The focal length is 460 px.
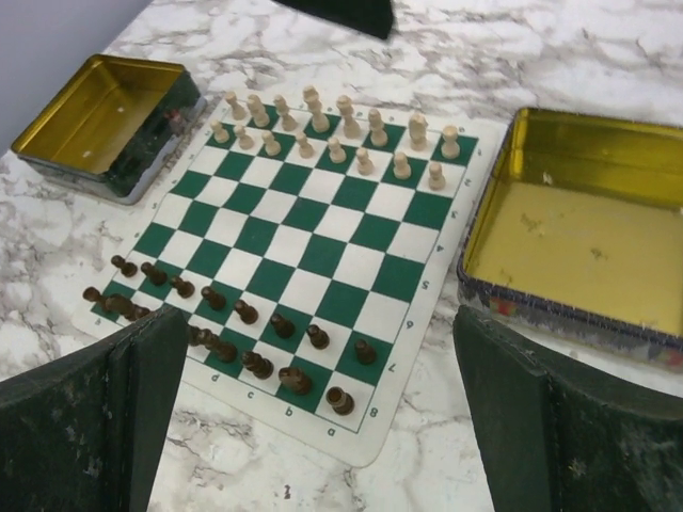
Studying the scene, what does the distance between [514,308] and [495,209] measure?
0.343 feet

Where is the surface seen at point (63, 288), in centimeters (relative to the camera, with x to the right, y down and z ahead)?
(-29.3, 3.4, 48.1)

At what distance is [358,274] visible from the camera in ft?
1.338

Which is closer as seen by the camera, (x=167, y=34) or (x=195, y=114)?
(x=195, y=114)

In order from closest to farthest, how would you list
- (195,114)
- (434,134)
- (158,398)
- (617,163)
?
1. (158,398)
2. (617,163)
3. (434,134)
4. (195,114)

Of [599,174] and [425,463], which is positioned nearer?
[425,463]

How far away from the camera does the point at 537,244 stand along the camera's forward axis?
380 millimetres

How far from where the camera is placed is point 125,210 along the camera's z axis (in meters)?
0.517

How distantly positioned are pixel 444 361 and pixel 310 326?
10.7 centimetres

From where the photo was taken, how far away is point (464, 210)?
416 mm

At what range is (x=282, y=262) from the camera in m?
0.432

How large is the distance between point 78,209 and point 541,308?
0.506m

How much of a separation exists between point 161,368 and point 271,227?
1.096 feet

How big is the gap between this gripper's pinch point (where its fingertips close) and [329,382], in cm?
23.2

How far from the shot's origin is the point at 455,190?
42.9 cm

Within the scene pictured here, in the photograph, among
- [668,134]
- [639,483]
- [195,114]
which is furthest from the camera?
[195,114]

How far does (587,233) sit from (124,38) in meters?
0.703

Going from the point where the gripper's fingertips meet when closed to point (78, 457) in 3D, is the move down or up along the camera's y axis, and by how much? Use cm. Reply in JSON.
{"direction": "down", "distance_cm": 1.9}

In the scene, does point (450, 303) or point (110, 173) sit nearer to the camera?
point (450, 303)

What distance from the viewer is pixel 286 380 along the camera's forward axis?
0.342 meters

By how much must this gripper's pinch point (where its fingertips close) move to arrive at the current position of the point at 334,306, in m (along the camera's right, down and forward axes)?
(0.002, 0.024, 0.249)

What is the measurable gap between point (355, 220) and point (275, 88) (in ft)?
0.762

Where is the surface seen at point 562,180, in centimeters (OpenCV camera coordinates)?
(19.3, -6.5, 40.4)

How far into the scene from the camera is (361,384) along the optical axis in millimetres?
360

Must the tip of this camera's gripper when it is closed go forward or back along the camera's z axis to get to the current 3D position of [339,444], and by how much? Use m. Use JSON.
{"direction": "forward", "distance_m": 0.193}

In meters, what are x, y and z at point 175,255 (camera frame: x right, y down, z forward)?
(-0.168, 0.000, 0.467)

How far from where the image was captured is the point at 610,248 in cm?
36.5
